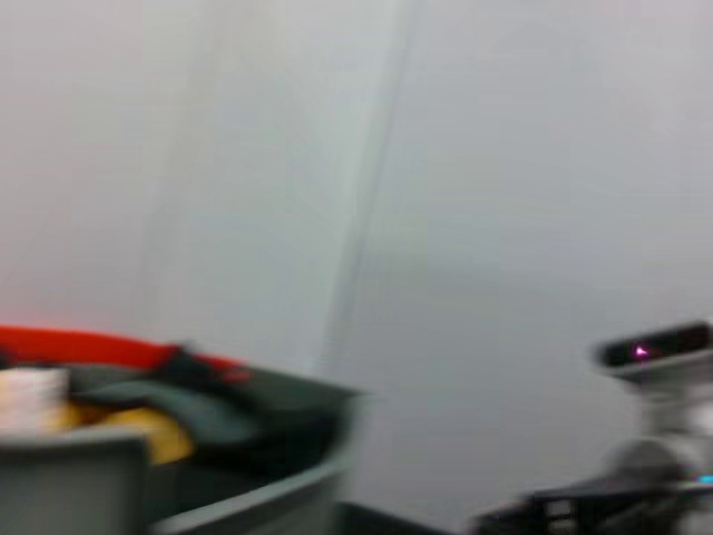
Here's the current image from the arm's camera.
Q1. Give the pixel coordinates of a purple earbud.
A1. I can't find the purple earbud in this picture.

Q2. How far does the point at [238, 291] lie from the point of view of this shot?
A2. It's about 78.1 centimeters away.

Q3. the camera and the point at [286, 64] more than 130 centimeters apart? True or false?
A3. False.

